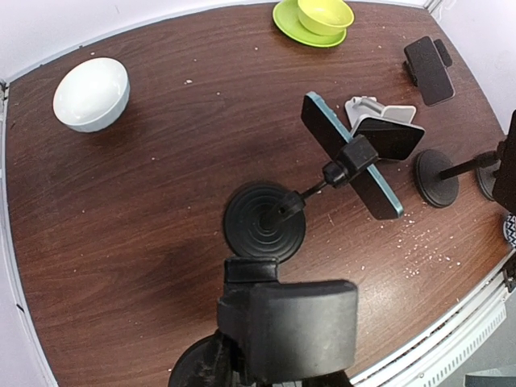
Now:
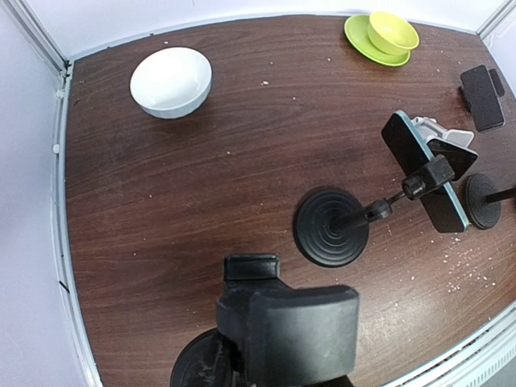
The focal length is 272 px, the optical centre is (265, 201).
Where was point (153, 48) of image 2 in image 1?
[81, 61]
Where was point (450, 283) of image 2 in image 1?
[407, 268]
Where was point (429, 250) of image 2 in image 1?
[379, 236]
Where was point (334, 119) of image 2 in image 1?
[261, 110]
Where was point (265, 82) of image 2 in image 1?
[189, 81]
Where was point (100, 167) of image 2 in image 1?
[37, 188]
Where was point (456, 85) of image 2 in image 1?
[401, 59]
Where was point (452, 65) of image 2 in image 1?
[396, 40]
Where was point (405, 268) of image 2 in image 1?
[353, 259]
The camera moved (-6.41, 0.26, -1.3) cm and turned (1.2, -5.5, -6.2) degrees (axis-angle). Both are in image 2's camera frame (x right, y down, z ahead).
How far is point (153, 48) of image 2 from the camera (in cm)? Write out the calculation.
Same point in image 1: (81, 61)
Lens distortion: too large to triangulate
Depth by eye ≈ 42.9 cm
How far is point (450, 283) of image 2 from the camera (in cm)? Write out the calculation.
Same point in image 1: (407, 268)
Lens distortion: too large to triangulate
Depth by eye ≈ 38.0 cm
